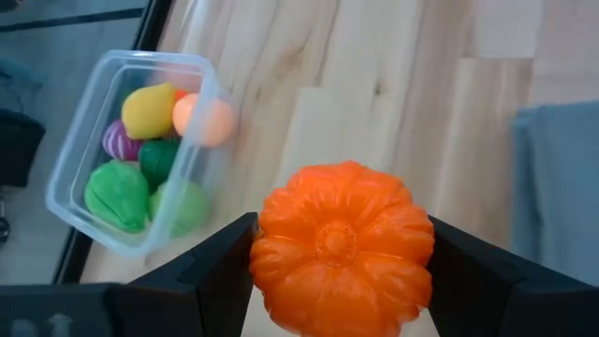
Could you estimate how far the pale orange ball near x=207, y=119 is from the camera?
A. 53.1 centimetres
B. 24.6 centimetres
B
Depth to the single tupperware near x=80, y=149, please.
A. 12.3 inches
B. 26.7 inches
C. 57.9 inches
A
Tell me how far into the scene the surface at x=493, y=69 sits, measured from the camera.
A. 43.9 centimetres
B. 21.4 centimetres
B
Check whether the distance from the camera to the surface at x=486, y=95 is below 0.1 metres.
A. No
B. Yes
A
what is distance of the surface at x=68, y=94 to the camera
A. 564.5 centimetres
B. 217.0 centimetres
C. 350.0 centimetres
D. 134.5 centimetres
B
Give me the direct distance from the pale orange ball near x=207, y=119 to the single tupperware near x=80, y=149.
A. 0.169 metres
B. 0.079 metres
A
